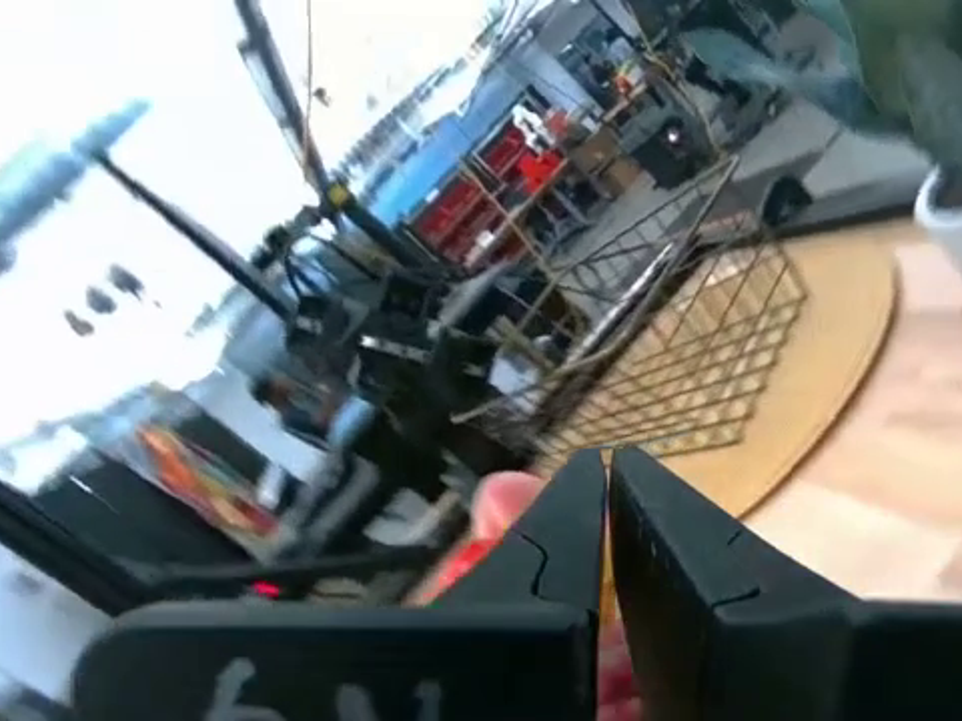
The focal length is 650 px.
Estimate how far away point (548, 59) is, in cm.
490.1
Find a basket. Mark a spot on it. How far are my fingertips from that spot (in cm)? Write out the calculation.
Where the fingertips would meet: at (602, 476), depth ≈ 10.9 cm
Basket: at (648, 333), depth ≈ 76.7 cm
Ahead = object depth - fingertip depth = 76.7 - 10.9 = 65.8 cm
Right of the fingertips ≈ 11.8 cm
Down from the fingertips ≈ -5.8 cm
Distance = sqrt(ahead^2 + right^2 + down^2) = sqrt(65.8^2 + 11.8^2 + (-5.8)^2) = 67.1 cm
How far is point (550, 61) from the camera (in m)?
4.907
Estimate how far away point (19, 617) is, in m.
3.575
